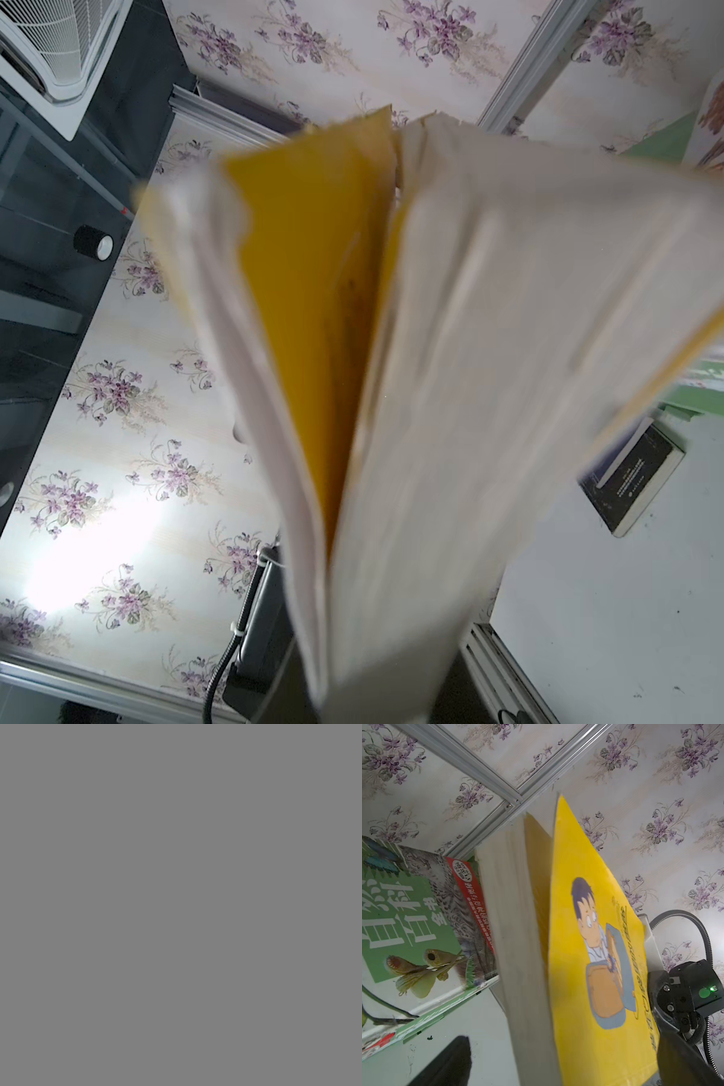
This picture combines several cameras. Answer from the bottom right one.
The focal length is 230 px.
[INFO] finger-to-green-and-red nature book seen at column 384, row 924 gap (centimetres): 19.8
